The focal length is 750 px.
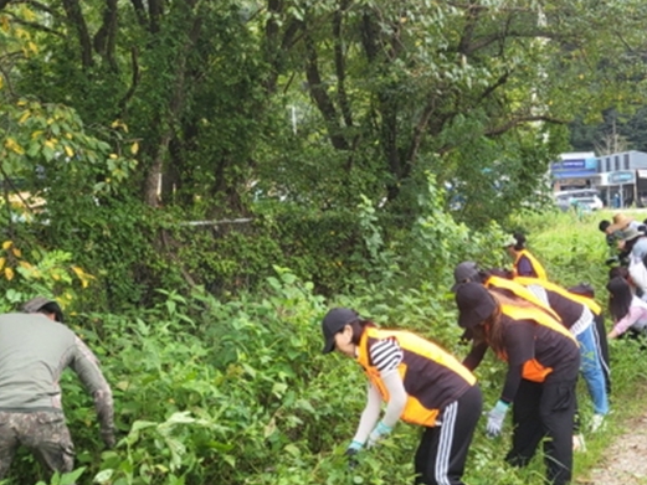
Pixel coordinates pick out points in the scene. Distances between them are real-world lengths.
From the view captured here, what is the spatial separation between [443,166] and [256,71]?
3534mm

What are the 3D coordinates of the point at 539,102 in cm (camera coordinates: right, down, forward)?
(363, -236, 1239)

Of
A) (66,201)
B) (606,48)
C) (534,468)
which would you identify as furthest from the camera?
(606,48)

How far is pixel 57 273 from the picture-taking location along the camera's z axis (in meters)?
5.22

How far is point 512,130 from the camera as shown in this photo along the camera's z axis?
13367 millimetres

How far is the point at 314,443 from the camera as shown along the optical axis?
199 inches

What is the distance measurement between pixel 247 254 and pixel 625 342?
4.47 metres

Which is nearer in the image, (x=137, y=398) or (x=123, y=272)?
(x=137, y=398)

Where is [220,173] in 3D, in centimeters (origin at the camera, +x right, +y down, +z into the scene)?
(-135, -92, 988)

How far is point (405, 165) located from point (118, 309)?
5409mm

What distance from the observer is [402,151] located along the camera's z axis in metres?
11.6

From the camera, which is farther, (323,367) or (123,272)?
(123,272)

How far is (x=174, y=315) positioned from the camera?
18.3ft

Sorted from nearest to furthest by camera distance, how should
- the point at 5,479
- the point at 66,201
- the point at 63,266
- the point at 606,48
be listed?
the point at 5,479 < the point at 63,266 < the point at 66,201 < the point at 606,48

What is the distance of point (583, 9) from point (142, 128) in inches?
241

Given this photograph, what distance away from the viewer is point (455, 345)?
6.38 m

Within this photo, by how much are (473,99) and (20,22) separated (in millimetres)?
6656

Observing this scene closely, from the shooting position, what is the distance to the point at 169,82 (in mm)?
8671

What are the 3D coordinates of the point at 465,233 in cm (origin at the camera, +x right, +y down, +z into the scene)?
(153, -9, 800)

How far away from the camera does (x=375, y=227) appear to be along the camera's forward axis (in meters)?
8.72

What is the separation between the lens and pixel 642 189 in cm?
5131

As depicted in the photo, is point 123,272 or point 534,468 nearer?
point 534,468

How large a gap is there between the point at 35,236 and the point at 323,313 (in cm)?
307
